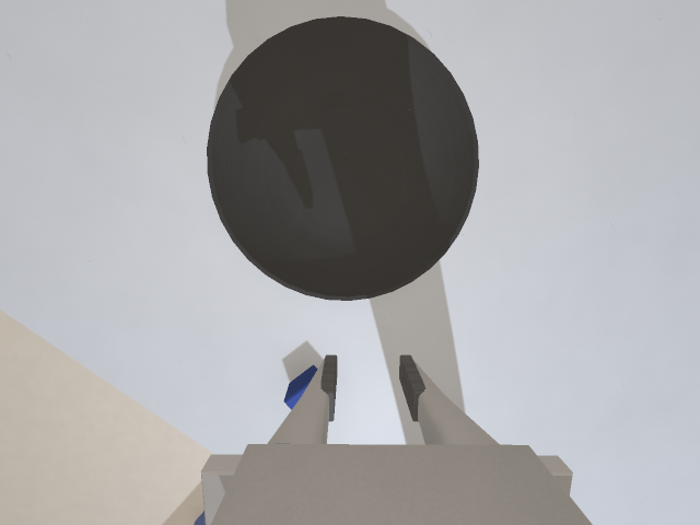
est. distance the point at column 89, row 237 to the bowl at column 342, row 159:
21.2 cm
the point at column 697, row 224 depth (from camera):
23.6 cm
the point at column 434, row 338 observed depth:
24.3 cm
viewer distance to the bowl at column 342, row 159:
21.3 cm
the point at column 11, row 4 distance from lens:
19.2 cm
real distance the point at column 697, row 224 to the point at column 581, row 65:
17.2 cm
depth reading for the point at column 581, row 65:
21.2 cm
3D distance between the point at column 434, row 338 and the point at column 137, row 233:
26.4 cm
